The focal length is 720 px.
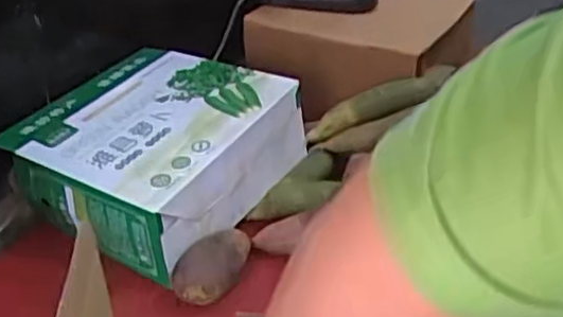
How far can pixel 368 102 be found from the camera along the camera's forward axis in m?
1.193

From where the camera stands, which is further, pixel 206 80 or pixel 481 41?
pixel 481 41

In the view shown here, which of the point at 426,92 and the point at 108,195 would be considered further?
the point at 426,92

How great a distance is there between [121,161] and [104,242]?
0.128 meters

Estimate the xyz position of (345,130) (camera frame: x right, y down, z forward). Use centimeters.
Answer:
(10.7, -4.7, 121.2)

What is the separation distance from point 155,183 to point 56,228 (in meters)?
0.213

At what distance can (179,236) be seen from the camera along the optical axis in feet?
3.213

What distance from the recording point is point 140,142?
1039 millimetres

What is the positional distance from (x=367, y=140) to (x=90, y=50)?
0.539 m

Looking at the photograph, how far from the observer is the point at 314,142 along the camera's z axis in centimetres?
122.0

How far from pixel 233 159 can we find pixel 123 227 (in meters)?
0.181

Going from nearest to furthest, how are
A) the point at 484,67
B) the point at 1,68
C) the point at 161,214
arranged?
1. the point at 484,67
2. the point at 161,214
3. the point at 1,68

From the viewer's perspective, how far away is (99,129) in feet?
3.535

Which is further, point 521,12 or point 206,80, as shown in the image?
point 521,12

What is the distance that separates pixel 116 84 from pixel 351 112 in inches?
15.52

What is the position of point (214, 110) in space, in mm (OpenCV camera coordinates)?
(-101, -72, 1088)

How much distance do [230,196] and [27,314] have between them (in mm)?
323

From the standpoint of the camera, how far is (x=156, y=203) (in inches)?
36.67

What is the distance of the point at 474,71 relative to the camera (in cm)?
21.8

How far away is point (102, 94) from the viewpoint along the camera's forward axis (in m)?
1.156

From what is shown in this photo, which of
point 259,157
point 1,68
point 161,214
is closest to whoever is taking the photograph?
point 161,214

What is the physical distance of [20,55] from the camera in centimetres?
122.1

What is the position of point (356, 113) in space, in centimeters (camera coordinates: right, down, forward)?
(12.6, -7.4, 120.1)
